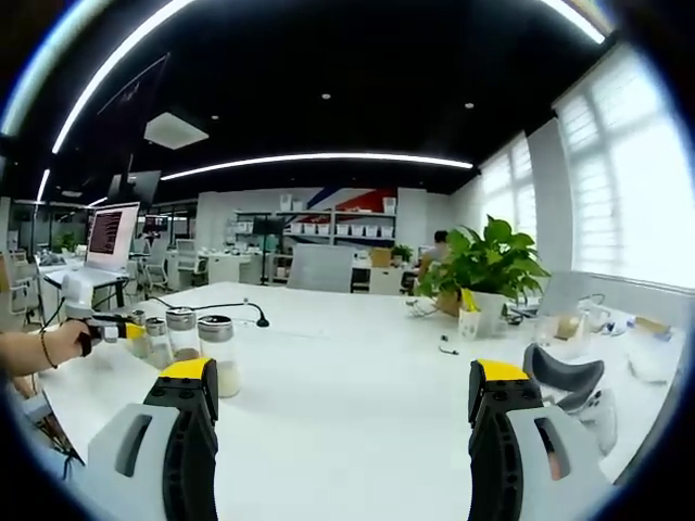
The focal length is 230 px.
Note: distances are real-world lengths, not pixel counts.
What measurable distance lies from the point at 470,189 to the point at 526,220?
207.9cm

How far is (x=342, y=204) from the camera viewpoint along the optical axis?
542.9cm

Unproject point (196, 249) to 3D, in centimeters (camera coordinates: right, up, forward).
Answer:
(-249.6, 18.1, 324.8)

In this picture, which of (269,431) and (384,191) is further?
(384,191)

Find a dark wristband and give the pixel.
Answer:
(45,351)

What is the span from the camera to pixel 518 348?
447mm

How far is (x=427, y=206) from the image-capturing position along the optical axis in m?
5.252

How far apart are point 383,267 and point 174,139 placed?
146.89 inches

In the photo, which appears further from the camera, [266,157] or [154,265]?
[266,157]

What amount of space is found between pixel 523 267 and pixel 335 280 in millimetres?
1201

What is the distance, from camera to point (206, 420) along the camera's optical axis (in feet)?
0.204

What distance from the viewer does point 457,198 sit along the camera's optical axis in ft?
15.982

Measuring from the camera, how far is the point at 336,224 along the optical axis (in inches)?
211.70

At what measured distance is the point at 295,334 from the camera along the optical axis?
0.579 m

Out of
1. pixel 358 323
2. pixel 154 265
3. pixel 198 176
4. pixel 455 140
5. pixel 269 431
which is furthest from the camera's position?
pixel 198 176

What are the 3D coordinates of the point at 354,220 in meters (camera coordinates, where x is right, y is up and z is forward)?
(0.217, 0.920, 5.346)

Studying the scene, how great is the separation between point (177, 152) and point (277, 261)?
3508mm

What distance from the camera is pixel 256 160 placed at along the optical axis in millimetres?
3773
